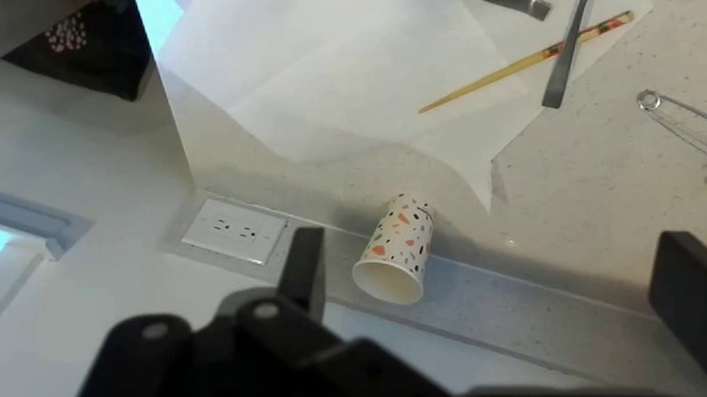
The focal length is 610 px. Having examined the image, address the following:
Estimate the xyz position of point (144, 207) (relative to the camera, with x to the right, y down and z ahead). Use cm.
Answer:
(-30.3, 1.3, 89.9)

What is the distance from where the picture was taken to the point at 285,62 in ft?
1.95

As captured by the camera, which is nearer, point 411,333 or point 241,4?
point 241,4

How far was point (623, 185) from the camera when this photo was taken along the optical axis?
619mm

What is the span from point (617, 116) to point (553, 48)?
0.10 metres

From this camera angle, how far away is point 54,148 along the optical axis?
3.187 feet

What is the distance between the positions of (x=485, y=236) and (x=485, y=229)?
0.051ft

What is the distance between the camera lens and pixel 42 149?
972mm

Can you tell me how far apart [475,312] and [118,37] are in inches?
27.92

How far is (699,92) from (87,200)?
80.1cm

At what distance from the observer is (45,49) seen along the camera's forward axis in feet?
3.34

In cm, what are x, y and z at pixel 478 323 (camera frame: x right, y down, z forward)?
(15.8, 15.8, 77.3)

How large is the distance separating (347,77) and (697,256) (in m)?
0.49

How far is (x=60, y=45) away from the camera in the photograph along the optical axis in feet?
3.31

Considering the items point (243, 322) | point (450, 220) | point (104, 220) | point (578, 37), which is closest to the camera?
point (243, 322)

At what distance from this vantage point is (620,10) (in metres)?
0.48

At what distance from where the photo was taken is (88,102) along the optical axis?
1024 mm

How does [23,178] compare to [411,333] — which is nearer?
[411,333]

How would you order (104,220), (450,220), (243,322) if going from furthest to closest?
1. (104,220)
2. (450,220)
3. (243,322)

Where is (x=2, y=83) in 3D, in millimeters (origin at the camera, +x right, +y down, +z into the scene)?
(-597, -197, 1057)

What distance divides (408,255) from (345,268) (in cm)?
17.0

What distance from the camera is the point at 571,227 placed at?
690mm

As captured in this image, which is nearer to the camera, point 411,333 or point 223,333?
point 223,333
